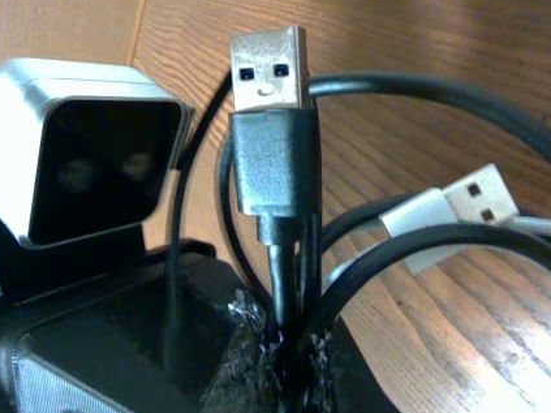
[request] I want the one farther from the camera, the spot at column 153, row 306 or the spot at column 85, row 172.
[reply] the spot at column 153, row 306
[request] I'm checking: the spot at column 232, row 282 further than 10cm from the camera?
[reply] yep
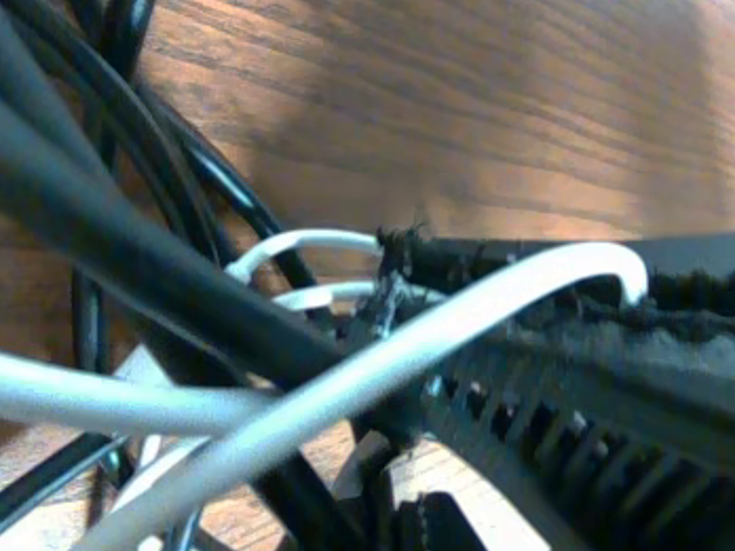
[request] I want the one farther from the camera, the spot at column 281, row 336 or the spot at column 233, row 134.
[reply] the spot at column 233, row 134
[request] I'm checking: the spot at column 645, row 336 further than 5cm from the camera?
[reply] yep
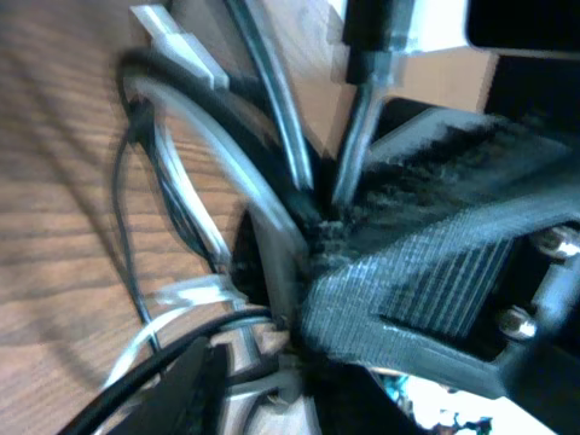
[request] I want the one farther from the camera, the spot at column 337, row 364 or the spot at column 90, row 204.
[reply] the spot at column 90, row 204
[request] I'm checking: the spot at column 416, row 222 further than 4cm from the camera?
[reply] yep
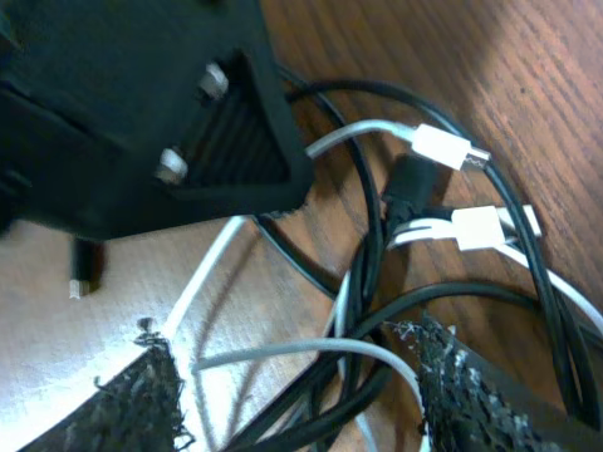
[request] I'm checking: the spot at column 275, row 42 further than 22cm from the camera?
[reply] nope
